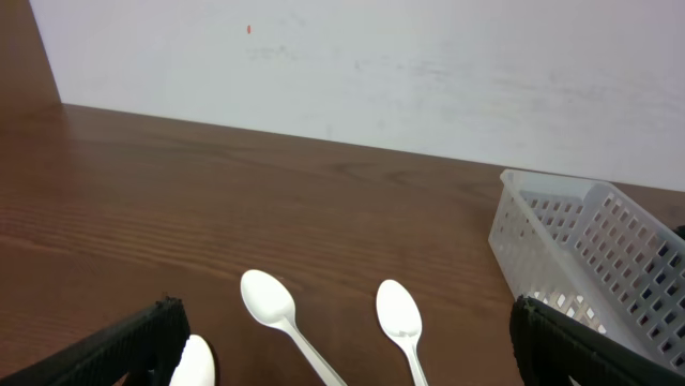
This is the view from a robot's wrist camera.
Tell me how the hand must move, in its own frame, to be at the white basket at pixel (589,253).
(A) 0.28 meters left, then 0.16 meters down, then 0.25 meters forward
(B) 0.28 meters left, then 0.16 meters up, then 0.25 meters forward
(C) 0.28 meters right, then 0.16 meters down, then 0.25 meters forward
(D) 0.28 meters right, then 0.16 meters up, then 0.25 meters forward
C
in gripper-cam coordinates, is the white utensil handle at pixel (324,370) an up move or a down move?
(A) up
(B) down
B
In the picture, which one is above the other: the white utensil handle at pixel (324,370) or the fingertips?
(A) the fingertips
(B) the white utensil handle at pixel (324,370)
A
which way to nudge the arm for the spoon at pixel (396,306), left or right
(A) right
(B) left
A
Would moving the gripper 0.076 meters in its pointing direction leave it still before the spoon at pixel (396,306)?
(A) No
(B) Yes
B
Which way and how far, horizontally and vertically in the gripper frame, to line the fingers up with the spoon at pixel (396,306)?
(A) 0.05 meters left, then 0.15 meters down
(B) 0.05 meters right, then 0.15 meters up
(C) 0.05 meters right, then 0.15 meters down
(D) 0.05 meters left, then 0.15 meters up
C
